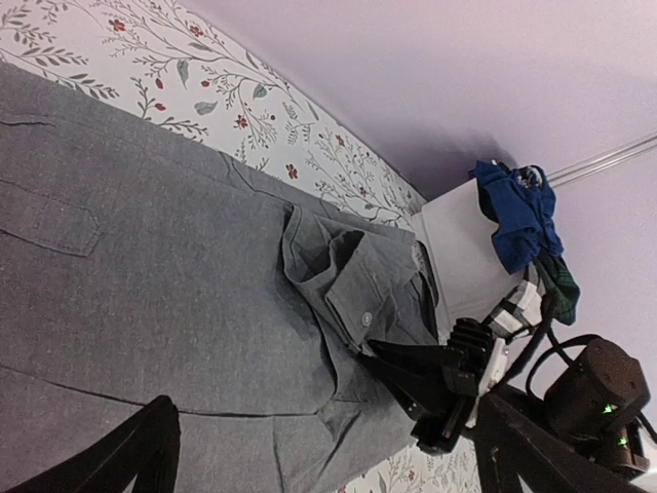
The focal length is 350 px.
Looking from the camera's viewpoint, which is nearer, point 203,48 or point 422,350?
point 422,350

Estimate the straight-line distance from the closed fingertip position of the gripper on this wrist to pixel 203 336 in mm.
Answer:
112

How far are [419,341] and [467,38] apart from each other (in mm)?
405

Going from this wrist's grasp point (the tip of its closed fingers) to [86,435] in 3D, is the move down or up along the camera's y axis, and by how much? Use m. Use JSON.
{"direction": "down", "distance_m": 0.036}

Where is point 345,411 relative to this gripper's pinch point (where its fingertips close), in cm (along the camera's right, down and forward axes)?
(1.6, 8.8, 17.2)

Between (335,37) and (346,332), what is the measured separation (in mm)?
334

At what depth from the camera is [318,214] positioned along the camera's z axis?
326mm

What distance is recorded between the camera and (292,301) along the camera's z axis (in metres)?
0.25

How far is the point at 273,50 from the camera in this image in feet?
1.25

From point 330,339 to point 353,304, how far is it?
1.33 inches

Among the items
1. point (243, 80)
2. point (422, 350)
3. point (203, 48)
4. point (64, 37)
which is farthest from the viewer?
point (243, 80)

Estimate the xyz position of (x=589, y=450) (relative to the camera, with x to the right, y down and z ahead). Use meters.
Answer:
(0.213, 0.168, 0.191)

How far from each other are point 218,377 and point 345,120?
1.413ft

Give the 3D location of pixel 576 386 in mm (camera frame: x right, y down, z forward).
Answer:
(175, 101, 187)

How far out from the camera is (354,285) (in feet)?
0.92

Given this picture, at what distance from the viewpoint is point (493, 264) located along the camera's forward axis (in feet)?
1.51

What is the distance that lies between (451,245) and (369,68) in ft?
0.95

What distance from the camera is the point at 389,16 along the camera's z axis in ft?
1.15

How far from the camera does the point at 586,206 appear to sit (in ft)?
2.28

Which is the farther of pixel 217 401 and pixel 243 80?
pixel 243 80

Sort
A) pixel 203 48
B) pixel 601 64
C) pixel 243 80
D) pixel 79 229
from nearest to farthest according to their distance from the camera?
pixel 79 229 → pixel 203 48 → pixel 243 80 → pixel 601 64

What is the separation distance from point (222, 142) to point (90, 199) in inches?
5.35

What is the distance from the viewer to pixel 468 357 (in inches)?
7.15

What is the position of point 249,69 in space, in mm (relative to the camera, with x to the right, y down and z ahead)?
(-81, -185, 338)

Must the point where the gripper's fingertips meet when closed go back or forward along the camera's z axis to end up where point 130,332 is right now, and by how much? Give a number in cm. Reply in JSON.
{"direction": "forward", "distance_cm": 5.6}

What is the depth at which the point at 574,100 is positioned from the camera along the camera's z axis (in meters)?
0.49

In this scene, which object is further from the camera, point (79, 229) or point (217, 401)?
point (217, 401)
